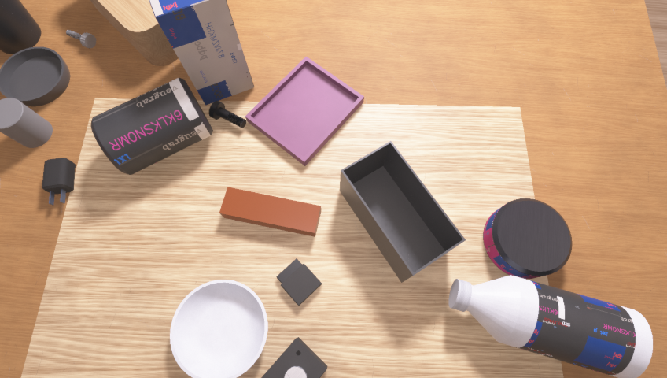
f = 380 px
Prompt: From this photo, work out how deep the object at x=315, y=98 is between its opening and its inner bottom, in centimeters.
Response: about 0.9cm

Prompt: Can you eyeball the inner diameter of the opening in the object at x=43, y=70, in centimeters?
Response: about 7.8cm

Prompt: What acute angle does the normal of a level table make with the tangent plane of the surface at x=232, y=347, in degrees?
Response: about 89 deg

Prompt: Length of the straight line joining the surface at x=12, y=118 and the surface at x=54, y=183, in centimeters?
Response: about 8.7cm

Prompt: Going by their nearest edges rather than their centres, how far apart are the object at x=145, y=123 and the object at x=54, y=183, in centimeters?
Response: about 5.3cm

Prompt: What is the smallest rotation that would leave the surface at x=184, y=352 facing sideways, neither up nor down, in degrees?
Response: about 39 deg

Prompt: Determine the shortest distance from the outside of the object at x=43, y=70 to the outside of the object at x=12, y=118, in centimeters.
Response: about 1.7cm

